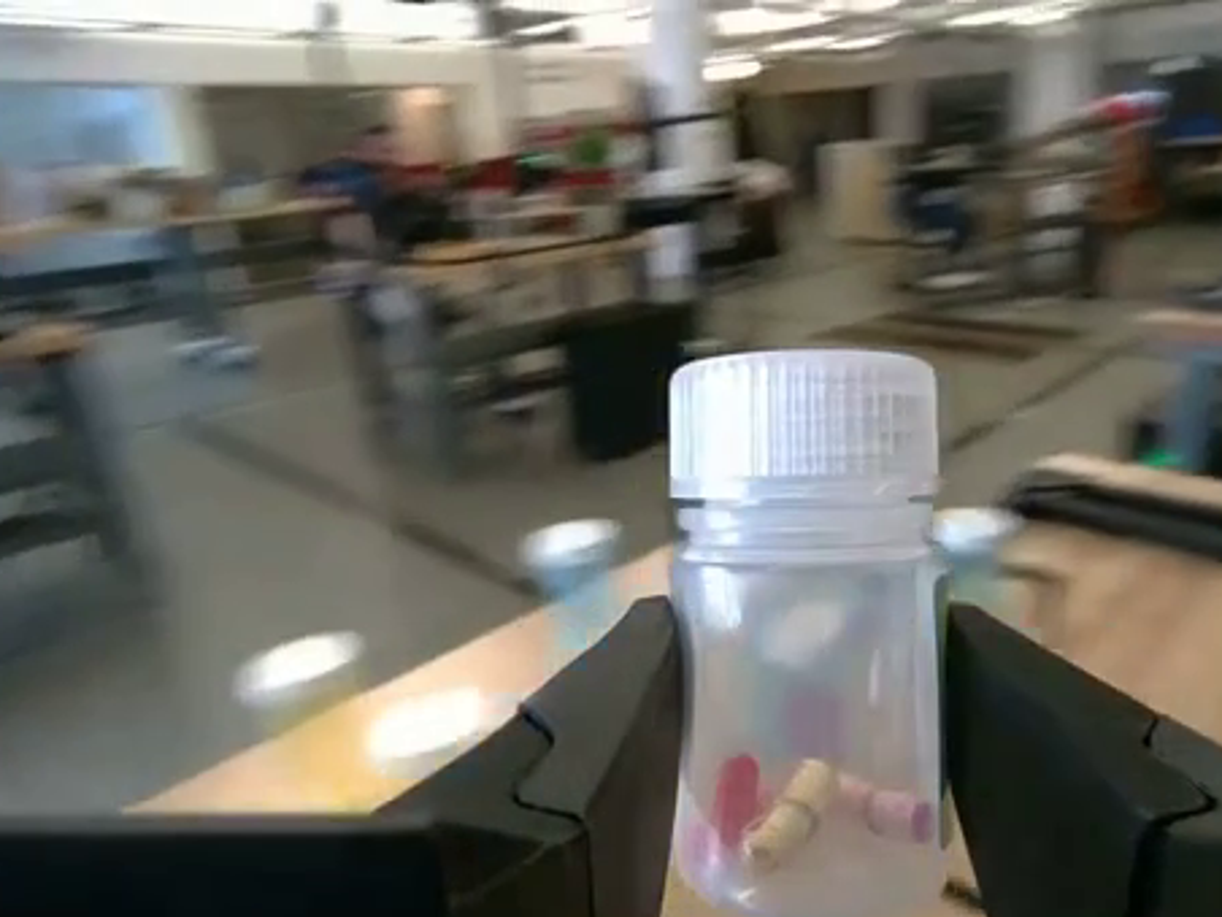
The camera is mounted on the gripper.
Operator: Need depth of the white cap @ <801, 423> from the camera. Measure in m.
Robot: Depth: 0.096m.
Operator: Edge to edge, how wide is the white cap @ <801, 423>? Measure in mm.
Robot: Around 16mm across.
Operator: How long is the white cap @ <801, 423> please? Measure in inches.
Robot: About 1.2in.
